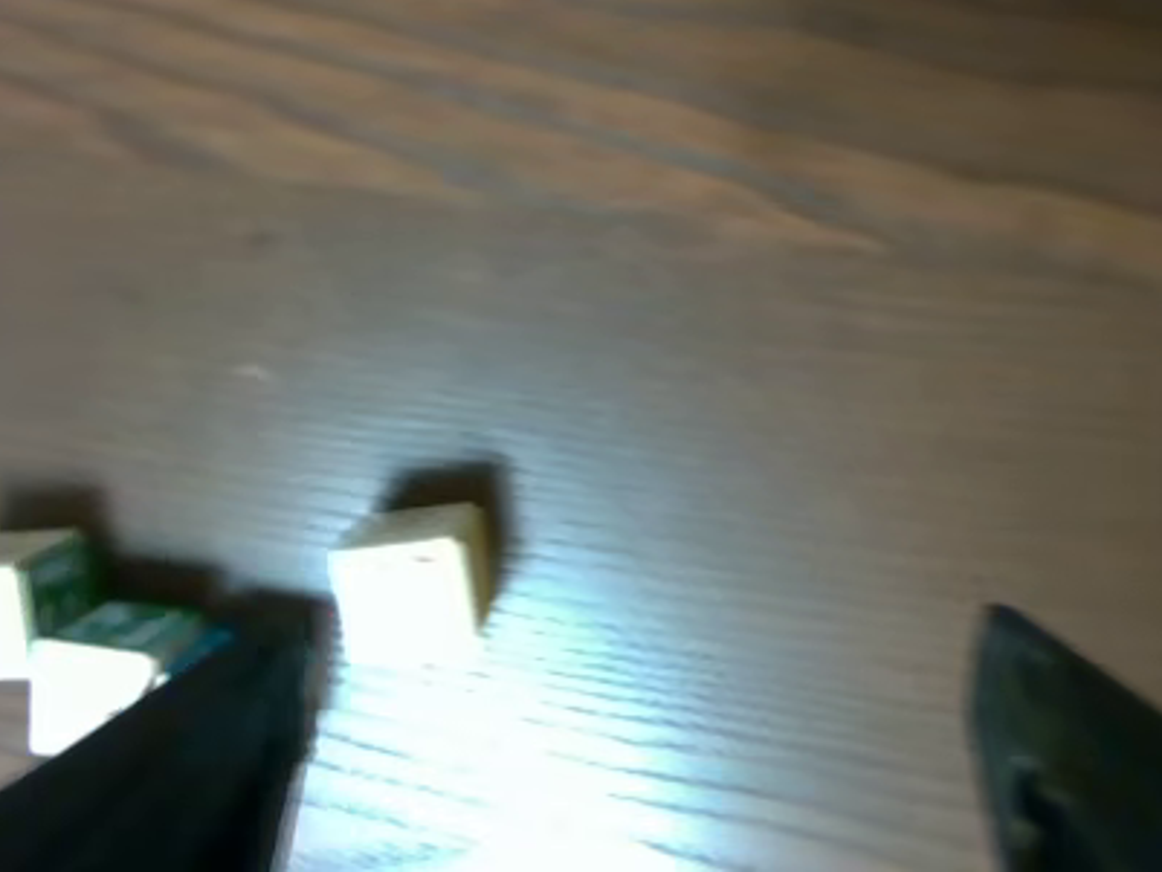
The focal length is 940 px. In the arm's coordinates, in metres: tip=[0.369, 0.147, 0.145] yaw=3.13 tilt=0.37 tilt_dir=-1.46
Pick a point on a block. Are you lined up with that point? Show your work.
Block: pixel (7, 592)
Going straight down, the gripper lands at: (650, 445)
Error right in the image ≈ -0.159 m
Error up in the image ≈ -0.034 m
Image right, in the arm's axes = (cos(yaw), sin(yaw)) = (cos(3.13), sin(3.13)) = (-1.000, 0.012)
Image up, in the arm's axes = (-sin(yaw), cos(yaw)) = (-0.012, -1.000)
Move = error right * image right + error up * image up = -0.159 * (-1.000, 0.012) + (-0.034) * (-0.012, -1.000) = (0.159, 0.032) m
New position = tip + move = (0.369, 0.147) + (0.159, 0.032) = (0.528, 0.179) m
Distance to move = sqrt(0.159^2 + 0.032^2) = 0.162 m
Lined up (within 0.02 m)? 0.162 >= 0.02, so no
